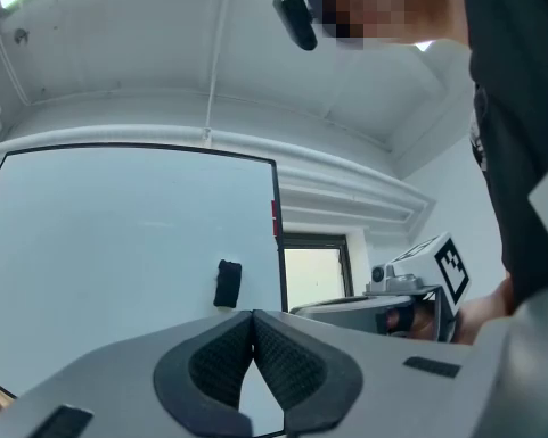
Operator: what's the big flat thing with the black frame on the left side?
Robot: that looks like a whiteboard.
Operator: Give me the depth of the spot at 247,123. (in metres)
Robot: 1.67 metres
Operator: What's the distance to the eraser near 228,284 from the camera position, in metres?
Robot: 0.39 metres
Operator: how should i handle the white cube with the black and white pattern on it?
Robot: hold it gently by its edges so you don't scratch or cover the printed pattern.
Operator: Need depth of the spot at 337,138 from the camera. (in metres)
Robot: 2.14 metres
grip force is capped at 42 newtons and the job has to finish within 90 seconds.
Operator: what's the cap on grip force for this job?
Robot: the grip force is capped at 42 newtons.
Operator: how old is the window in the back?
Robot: i can't tell how old the window is from a photo.
